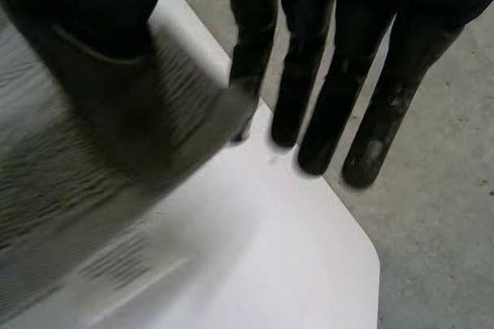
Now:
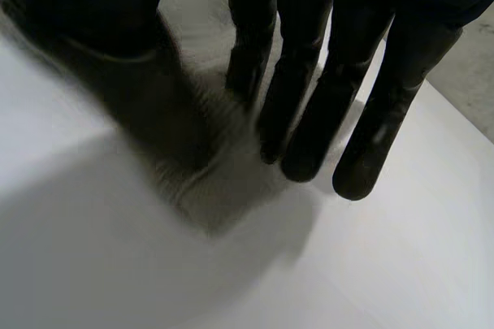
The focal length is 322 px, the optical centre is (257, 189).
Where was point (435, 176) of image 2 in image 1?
[257, 280]
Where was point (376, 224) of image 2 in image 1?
out of view
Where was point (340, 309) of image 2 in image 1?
out of view
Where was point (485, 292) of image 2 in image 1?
out of view
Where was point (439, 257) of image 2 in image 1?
out of view
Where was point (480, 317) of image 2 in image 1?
out of view
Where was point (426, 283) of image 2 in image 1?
out of view
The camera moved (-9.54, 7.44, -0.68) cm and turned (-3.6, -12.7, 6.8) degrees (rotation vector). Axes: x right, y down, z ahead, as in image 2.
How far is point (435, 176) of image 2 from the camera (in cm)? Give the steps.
In image 1: (257, 280)
Lens distortion: small
Without the rotation = (257, 280) rotated by (3.6, 12.7, -6.8) degrees = (339, 256)
Disparity in x = 339 - 435 = -96 px
Pixels from centre = 339 - 257 = 82 px
Depth = (focal length * move right - pixels from centre * move ahead) / disparity = (322 * (-9.54) - 82 * (-0.68)) / (-96) = (-3071.88 - (-55.76)) / (-96) = -3016.12 / (-96) = 31.4 cm
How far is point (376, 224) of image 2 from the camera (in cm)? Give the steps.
In image 1: out of view, so can't triangulate
Depth by eye ≈ 20.1 cm
